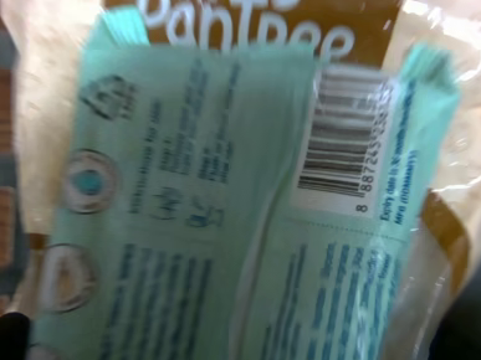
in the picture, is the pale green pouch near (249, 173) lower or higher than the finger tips higher
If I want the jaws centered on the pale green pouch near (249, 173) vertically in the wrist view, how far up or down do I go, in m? 0.041 up
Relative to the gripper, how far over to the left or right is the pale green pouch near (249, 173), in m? 0.005 right
